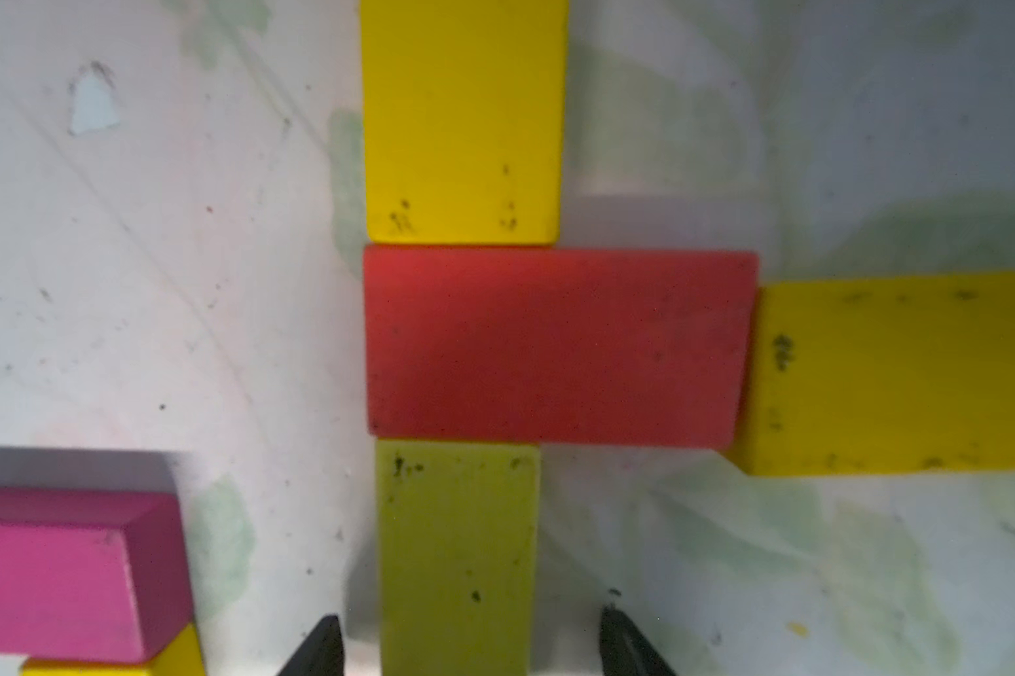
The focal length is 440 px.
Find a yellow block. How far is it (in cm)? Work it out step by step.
Position in the image: (456, 569)
Edges: (380, 598), (533, 598)
Apparent size = 533 - 380 = 153 px
Physical size ≈ 2.8 cm
Depth = focal length × physical size / apparent size = 440 × 2.8 / 153 = 8.1 cm
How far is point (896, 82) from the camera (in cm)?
7.2
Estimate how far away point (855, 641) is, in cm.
9.3
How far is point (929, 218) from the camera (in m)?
0.076
